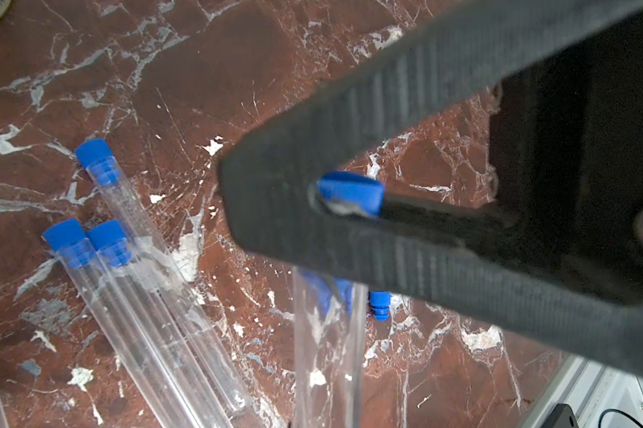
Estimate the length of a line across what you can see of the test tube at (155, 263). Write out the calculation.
Actual span: about 16.1 cm
Endpoints: (86, 142), (240, 412)
Apparent span = sqrt((240 - 86)^2 + (412 - 142)^2) = 311 px
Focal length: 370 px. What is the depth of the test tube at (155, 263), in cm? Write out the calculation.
Distance from the camera = focal length * actual span / apparent span = 370 * 16.1 / 311 = 19.2 cm
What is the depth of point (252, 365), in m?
0.229
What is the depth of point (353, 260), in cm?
6.0
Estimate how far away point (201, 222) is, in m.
0.229
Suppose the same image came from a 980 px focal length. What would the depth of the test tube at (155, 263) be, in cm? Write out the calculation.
Distance from the camera = focal length * actual span / apparent span = 980 * 16.1 / 311 = 50.7 cm
